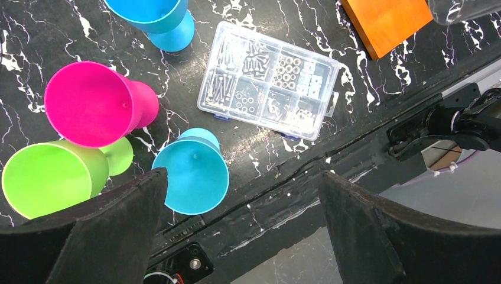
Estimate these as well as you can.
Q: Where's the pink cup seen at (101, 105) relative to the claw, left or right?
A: left
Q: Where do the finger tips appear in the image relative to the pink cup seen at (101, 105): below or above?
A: below
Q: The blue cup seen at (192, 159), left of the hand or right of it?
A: left
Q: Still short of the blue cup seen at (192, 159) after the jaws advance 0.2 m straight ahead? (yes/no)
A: no
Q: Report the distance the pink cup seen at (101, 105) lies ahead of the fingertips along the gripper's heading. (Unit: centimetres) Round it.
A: 16
